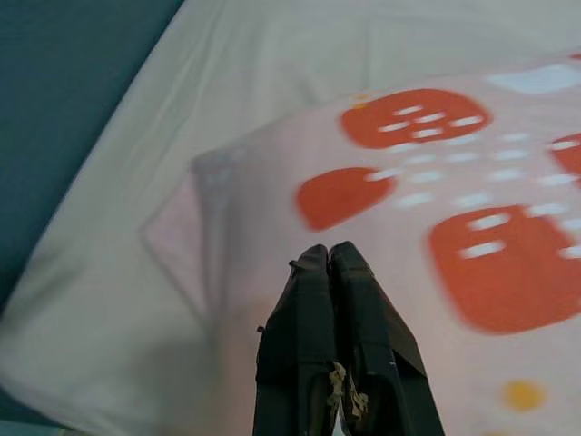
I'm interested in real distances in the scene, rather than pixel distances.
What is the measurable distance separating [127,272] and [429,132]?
1.024 ft

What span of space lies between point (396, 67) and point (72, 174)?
458mm

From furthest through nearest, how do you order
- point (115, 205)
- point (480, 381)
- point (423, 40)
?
1. point (423, 40)
2. point (115, 205)
3. point (480, 381)

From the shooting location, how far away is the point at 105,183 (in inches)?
18.14

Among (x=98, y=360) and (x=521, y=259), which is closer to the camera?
(x=521, y=259)

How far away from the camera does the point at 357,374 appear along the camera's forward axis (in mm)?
66

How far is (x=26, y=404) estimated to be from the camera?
0.361 meters

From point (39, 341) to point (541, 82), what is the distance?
18.45 inches

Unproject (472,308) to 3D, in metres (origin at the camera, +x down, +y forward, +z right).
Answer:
(0.041, 0.170, 0.080)

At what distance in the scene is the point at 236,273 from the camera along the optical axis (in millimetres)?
244

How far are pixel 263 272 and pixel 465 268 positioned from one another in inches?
4.25

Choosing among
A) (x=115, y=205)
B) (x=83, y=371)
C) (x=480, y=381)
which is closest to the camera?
(x=480, y=381)

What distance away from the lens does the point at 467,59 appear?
1.663ft

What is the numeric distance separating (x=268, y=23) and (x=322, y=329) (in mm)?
655

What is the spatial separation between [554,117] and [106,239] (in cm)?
41.3

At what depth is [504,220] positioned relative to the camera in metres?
0.189

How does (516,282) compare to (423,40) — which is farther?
(423,40)

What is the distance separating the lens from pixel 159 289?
365 millimetres

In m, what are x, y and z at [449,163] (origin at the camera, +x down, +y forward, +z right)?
(-0.030, 0.216, 0.089)

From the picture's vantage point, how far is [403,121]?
247 mm

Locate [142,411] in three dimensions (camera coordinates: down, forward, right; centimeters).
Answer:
(16.2, 31.3, -12.5)

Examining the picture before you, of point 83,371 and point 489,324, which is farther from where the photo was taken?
point 83,371

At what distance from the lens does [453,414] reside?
155 mm
